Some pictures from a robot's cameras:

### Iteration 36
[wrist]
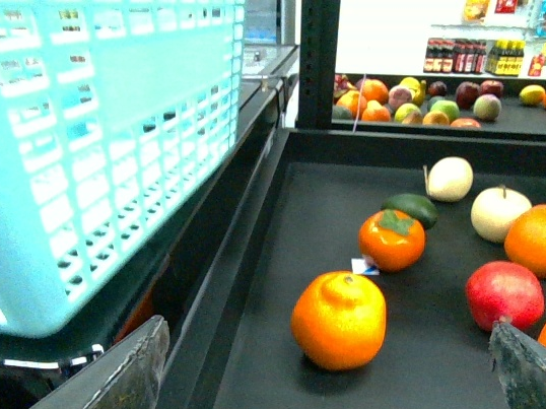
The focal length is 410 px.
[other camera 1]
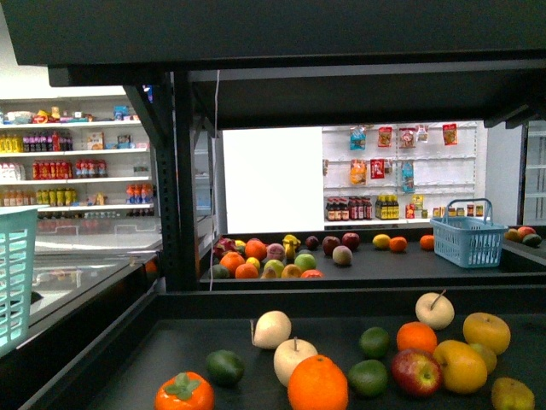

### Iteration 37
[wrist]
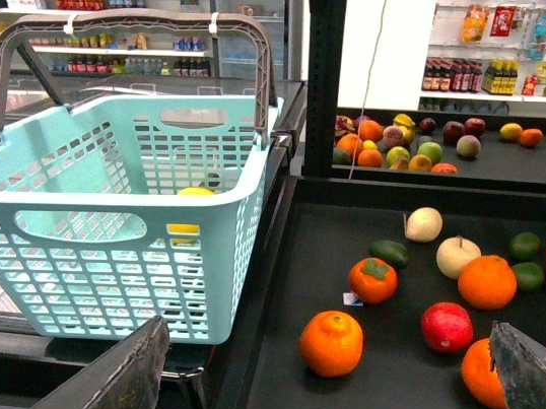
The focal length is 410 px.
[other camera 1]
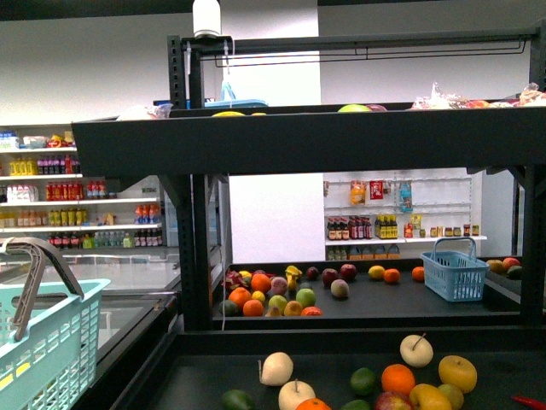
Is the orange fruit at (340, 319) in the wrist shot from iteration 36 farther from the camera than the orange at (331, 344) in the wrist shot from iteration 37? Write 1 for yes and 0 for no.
0
